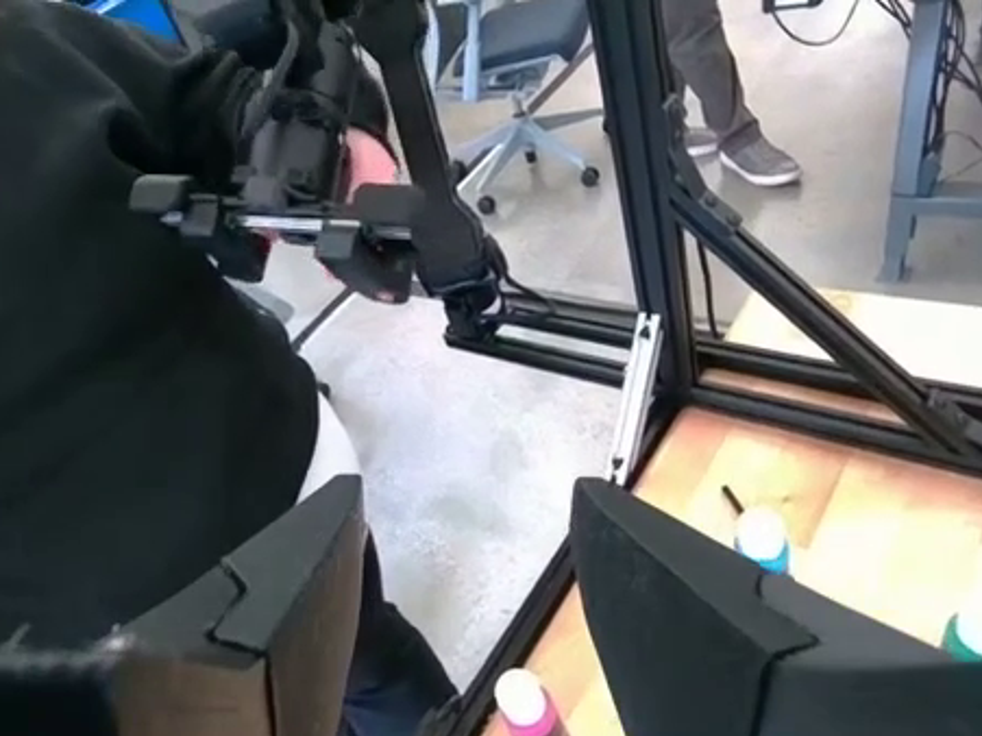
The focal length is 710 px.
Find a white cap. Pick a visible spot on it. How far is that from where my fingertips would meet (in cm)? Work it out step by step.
Where the fingertips would meet: pixel (476, 506), depth ~ 10.9 cm
White cap: pixel (521, 695), depth ~ 42.7 cm
Ahead = object depth - fingertip depth = 42.7 - 10.9 = 31.8 cm
Right of the fingertips ~ 5.8 cm
Down from the fingertips ~ 16.9 cm
Total distance = sqrt(ahead**2 + right**2 + down**2) = sqrt(31.8**2 + 5.8**2 + 16.9**2) = 36.5 cm
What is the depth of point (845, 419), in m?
0.579
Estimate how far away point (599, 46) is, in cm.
47.5
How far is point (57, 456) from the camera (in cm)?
44.0
